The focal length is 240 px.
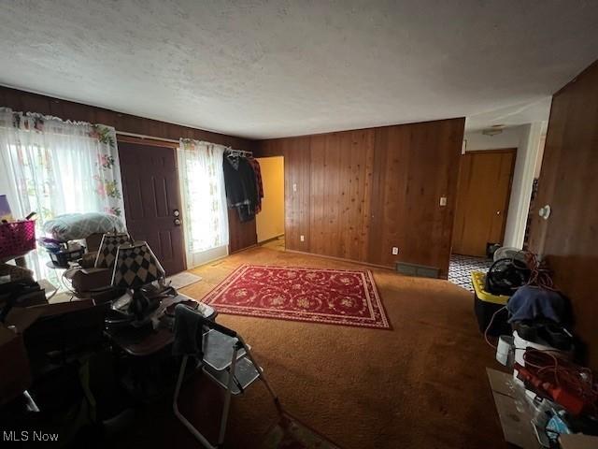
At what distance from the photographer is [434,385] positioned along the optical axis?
66.2 inches

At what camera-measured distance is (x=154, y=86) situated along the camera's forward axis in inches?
79.0

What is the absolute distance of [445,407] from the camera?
1522 mm

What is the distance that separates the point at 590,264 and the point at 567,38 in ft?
4.28

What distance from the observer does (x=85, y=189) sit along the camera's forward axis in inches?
101

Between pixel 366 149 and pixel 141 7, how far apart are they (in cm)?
323

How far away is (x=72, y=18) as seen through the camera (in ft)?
3.78

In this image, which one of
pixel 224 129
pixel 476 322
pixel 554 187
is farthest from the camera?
pixel 224 129

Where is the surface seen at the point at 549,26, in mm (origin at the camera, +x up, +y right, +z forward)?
(1010, 1282, 1220)

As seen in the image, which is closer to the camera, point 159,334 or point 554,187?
point 159,334

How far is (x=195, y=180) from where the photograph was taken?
379 centimetres

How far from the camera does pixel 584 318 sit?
1.49 metres

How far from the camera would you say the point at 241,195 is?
4.49 meters

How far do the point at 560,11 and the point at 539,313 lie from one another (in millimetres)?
1782

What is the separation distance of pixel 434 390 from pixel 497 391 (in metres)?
0.41

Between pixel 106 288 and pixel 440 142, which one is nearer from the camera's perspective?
pixel 106 288

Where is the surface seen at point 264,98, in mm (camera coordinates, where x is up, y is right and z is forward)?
(1234, -335, 2344)

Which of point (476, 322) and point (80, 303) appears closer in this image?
point (80, 303)

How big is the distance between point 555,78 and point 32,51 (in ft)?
11.9

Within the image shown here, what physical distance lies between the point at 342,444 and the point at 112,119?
3702mm

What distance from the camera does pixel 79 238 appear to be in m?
2.14

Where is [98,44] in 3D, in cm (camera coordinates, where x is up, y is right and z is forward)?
(104, -116, 138)

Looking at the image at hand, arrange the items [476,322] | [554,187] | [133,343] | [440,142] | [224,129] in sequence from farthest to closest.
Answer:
1. [224,129]
2. [440,142]
3. [476,322]
4. [554,187]
5. [133,343]
